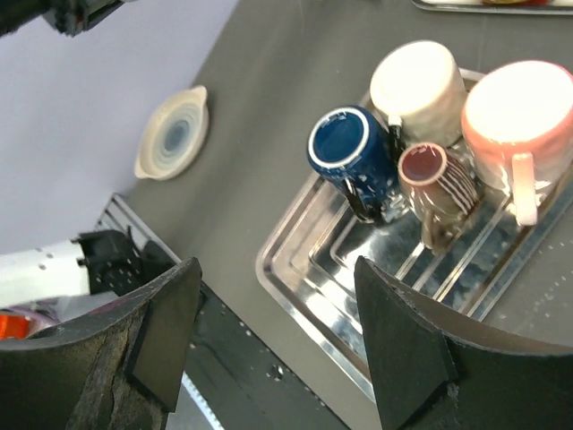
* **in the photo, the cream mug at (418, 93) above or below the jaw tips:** Above
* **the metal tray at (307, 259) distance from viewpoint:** 18 inches
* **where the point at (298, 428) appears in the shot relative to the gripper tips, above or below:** Below
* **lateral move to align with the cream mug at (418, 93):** 5 inches to the right
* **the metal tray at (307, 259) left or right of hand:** Right
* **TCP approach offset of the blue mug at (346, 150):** 8 inches
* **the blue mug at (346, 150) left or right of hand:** Right
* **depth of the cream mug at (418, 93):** 13 inches
